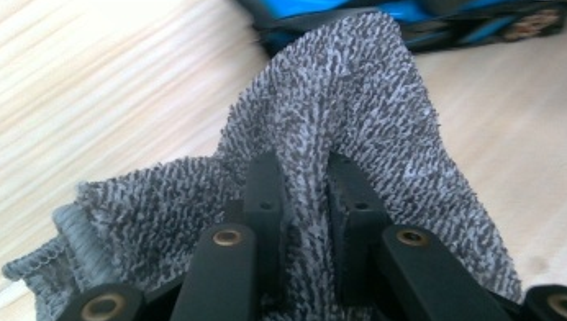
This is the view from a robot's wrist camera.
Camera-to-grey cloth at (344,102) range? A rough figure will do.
Approximately 4 inches

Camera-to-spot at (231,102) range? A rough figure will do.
Approximately 6 inches

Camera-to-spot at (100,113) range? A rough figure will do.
Approximately 5 inches

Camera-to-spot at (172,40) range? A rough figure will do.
Approximately 6 inches

